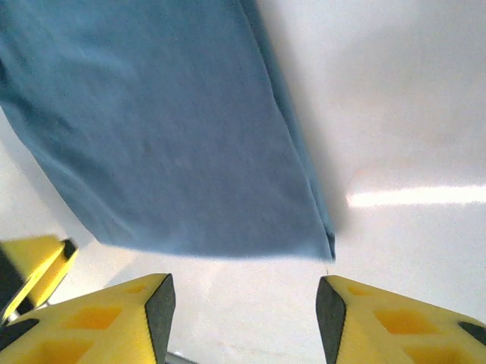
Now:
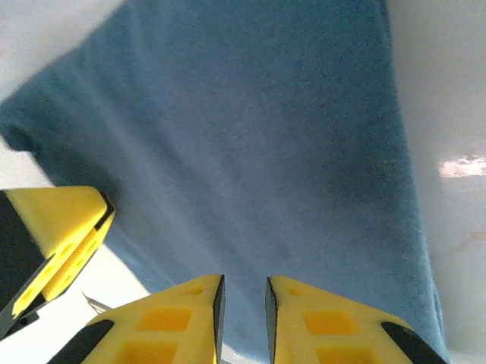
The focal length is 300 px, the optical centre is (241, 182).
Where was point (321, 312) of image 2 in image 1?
on the gripper
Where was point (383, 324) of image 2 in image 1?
on the gripper
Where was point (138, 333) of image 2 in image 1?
on the gripper
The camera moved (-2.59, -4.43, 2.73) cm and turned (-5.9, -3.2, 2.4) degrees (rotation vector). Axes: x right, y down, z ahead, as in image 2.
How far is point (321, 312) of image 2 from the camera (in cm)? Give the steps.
In image 1: it moves with the camera, so can't triangulate
Depth by eye ≈ 7.0 cm
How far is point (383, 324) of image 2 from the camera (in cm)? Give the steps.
In image 1: it moves with the camera, so can't triangulate
Depth by eye ≈ 6.2 cm
